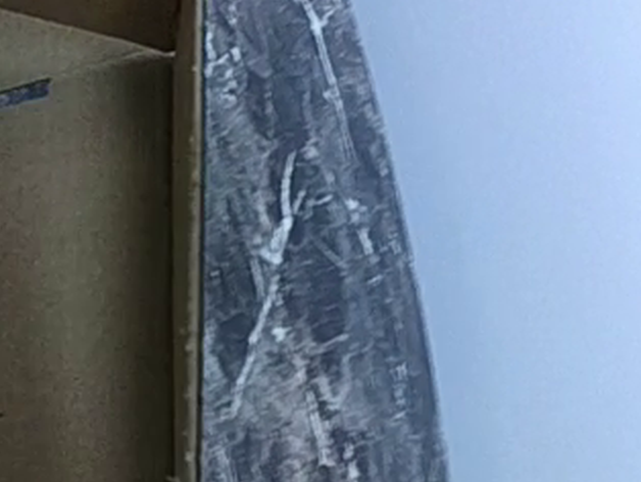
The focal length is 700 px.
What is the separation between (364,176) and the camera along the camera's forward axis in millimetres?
508

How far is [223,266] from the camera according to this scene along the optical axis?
1.077 ft

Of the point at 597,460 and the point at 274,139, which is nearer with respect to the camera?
the point at 274,139

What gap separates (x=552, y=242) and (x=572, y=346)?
3.32 inches

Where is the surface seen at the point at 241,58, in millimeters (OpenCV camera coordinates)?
(-43, -104, 388)

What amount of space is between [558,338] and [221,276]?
33.3cm

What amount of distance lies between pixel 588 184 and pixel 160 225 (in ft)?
1.54

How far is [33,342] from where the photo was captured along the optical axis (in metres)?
0.13

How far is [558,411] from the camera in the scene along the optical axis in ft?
1.80

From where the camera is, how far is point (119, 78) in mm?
143

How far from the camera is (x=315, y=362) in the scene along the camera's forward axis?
1.276 ft

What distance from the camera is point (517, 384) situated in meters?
0.56

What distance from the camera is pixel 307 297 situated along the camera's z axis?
1.298 feet

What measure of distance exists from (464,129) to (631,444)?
0.29 meters

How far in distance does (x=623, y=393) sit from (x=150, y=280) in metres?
0.49

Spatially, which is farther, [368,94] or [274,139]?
[368,94]

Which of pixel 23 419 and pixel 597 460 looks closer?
pixel 23 419

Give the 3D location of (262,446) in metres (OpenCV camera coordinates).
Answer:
(-0.026, 0.099, 0.327)

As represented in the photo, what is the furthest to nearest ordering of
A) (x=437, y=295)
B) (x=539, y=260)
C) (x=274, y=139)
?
(x=437, y=295) > (x=539, y=260) > (x=274, y=139)

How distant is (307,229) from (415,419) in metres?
0.18

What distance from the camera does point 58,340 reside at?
0.430 ft

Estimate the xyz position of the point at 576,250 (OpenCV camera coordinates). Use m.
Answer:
(0.206, 0.006, 0.537)

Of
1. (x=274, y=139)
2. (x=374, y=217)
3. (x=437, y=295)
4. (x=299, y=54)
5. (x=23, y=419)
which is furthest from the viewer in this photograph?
(x=437, y=295)
